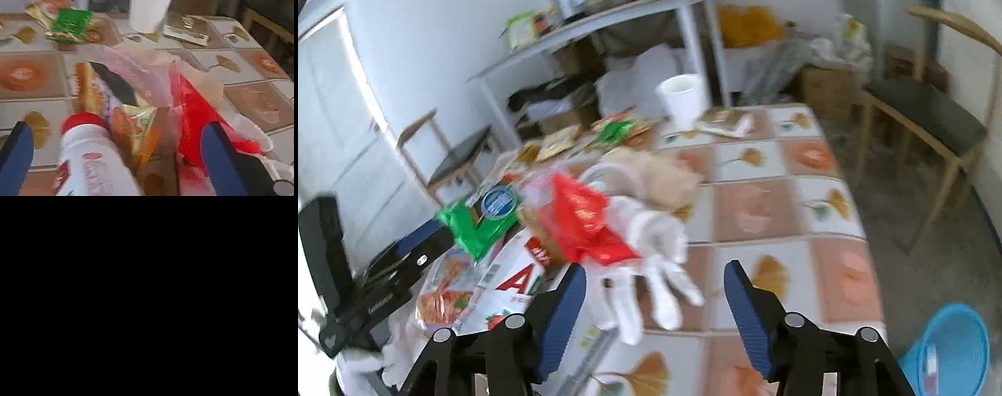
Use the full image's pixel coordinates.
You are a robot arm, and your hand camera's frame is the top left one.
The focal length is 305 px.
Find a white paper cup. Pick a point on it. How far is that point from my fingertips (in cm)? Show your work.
Where the fingertips would meet: pixel (113, 133), depth: about 13.1 cm
White paper cup: pixel (152, 8), depth: about 47.7 cm
Ahead = object depth - fingertip depth = 47.7 - 13.1 = 34.6 cm
Right of the fingertips: about 6.1 cm
Down from the fingertips: about -10.6 cm
Total distance = sqrt(ahead^2 + right^2 + down^2) = sqrt(34.6^2 + 6.1^2 + (-10.6)^2) = 36.7 cm
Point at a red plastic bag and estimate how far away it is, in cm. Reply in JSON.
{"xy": [193, 116], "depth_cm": 21.1}
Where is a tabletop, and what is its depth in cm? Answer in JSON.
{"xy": [252, 61], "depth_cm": 47.5}
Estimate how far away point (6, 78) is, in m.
0.35
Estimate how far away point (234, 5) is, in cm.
171.1
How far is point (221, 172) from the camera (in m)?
0.09
